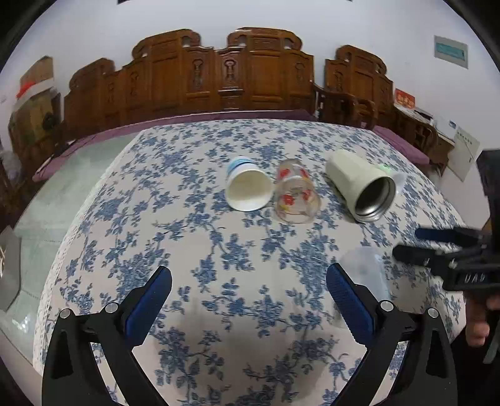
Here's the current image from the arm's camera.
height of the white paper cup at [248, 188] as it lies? 6.5 cm.
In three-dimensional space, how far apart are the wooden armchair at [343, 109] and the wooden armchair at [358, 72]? 73.5 cm.
